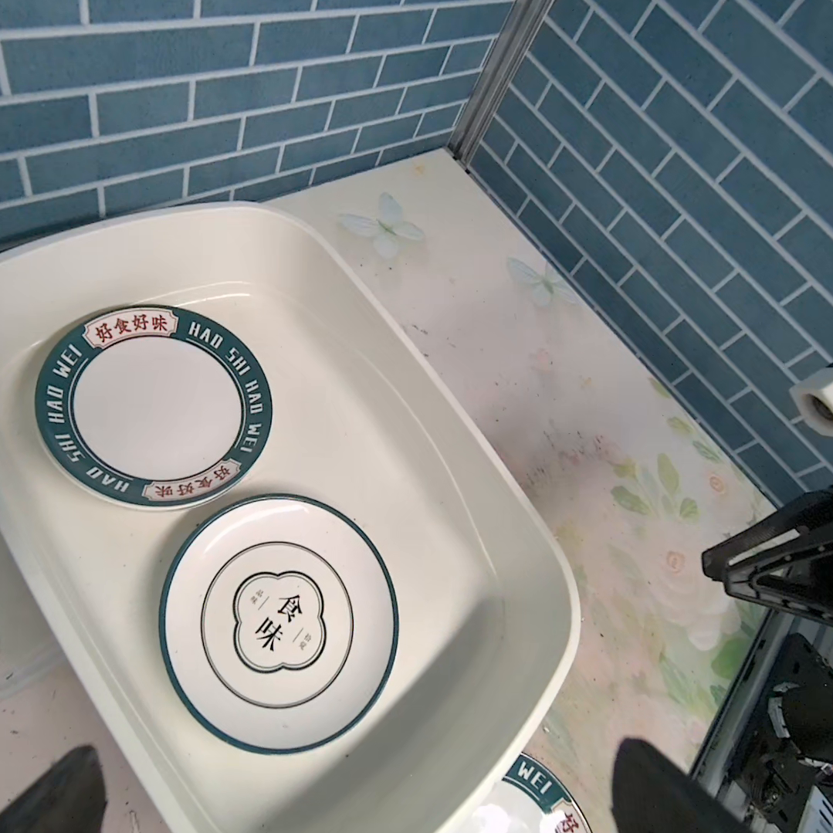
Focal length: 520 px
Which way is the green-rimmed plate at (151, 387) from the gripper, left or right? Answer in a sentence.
To center on the green-rimmed plate at (151, 387), the arm must translate left.
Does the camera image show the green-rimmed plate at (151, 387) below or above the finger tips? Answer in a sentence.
In the camera image, the green-rimmed plate at (151, 387) is above the finger tips.
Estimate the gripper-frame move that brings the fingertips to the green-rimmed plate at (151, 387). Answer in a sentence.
In the end effector's own frame, reaching the green-rimmed plate at (151, 387) takes a move of 16.7 cm left, 5.4 cm down and 35.9 cm forward.
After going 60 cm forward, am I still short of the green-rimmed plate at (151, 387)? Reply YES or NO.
NO
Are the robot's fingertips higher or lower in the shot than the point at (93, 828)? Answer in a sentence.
In the shot, the robot's fingertips appear higher than the point at (93, 828).
